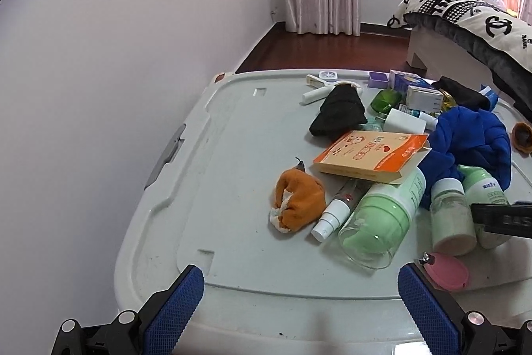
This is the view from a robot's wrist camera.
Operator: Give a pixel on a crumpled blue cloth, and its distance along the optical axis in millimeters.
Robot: (469,141), 210 millimeters
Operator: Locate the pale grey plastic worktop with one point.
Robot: (241,134)
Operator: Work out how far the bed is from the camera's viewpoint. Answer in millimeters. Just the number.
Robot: 911
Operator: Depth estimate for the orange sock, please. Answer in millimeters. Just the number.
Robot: 199
